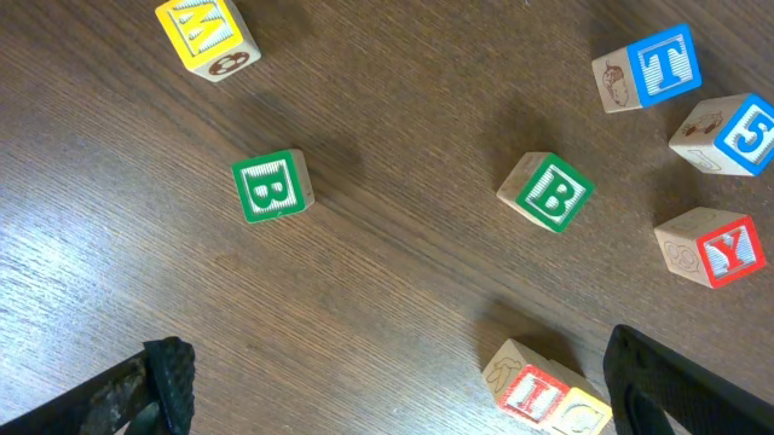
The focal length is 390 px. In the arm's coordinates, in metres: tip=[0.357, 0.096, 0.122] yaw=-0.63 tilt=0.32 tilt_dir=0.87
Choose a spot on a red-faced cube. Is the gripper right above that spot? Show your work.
Red-faced cube: at (527, 387)
Going straight down, the gripper lands at: (380, 245)
Error right in the picture ~ 0.080 m
Error up in the picture ~ -0.071 m
Picture right, in the arm's axes = (cos(yaw), sin(yaw)) = (cos(-0.63), sin(-0.63)) = (0.808, -0.589)
Picture up, in the arm's axes = (-sin(yaw), cos(yaw)) = (0.589, 0.808)
Move = error right * picture right + error up * picture up = 0.080 * (0.808, -0.589) + (-0.071) * (0.589, 0.808) = (0.023, -0.104) m
Target = tip + move = (0.357, 0.096) + (0.023, -0.104) = (0.380, -0.008) m
Distance to move = sqrt(0.023**2 + (-0.104)**2) = 0.107 m
Lined up (within 0.02 m)? 0.107 >= 0.02, so no
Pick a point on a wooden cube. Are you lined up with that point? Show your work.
Wooden cube: at (708, 239)
Going straight down, the gripper lands at: (380, 245)
Error right in the picture ~ 0.168 m
Error up in the picture ~ 0.011 m
Picture right, in the arm's axes = (cos(yaw), sin(yaw)) = (cos(-0.63), sin(-0.63)) = (0.808, -0.589)
Picture up, in the arm's axes = (-sin(yaw), cos(yaw)) = (0.589, 0.808)
Move = error right * picture right + error up * picture up = 0.168 * (0.808, -0.589) + 0.011 * (0.589, 0.808) = (0.142, -0.090) m
Target = tip + move = (0.357, 0.096) + (0.142, -0.090) = (0.499, 0.006) m
Distance to move = sqrt(0.142**2 + (-0.090)**2) = 0.168 m
Lined up (within 0.02 m)? 0.168 >= 0.02, so no
